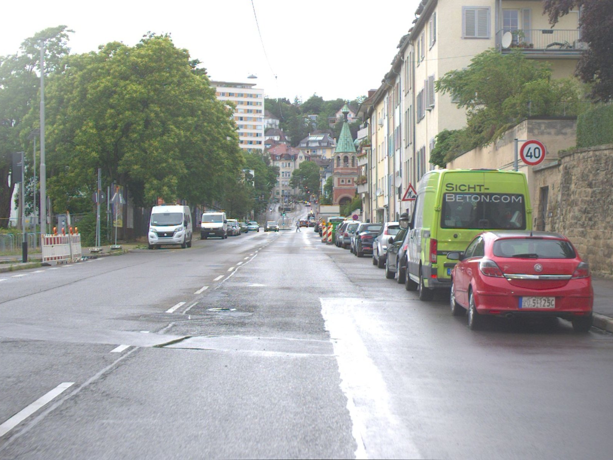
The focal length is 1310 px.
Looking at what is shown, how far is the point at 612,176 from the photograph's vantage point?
106 ft

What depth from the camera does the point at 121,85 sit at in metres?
76.5

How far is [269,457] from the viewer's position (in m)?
8.32

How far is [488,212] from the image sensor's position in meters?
23.6

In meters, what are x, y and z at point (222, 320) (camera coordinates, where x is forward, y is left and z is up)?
(19.33, 1.24, -1.32)

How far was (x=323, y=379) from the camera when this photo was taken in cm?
1241

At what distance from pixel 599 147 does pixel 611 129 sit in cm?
56

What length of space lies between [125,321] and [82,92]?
61052mm

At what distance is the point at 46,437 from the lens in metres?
9.03

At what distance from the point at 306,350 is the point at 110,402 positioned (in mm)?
4616

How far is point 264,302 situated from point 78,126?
5674cm

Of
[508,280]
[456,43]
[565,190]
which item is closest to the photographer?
[508,280]

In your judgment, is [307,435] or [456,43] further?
[456,43]

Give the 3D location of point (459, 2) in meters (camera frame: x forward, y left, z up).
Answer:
(67.90, -7.96, 11.73)

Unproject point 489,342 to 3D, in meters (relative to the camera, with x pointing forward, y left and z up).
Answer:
(16.50, -2.31, -1.40)

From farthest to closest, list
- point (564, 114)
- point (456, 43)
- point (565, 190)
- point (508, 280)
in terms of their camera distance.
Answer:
point (456, 43)
point (564, 114)
point (565, 190)
point (508, 280)

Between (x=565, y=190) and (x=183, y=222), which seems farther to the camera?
(x=183, y=222)

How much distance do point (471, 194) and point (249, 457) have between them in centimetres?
1592

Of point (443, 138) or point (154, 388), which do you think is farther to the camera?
point (443, 138)

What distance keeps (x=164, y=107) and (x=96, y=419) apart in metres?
69.1

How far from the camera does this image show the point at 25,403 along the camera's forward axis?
1060 centimetres

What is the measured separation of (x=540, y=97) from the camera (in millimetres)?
41851

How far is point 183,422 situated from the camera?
960cm
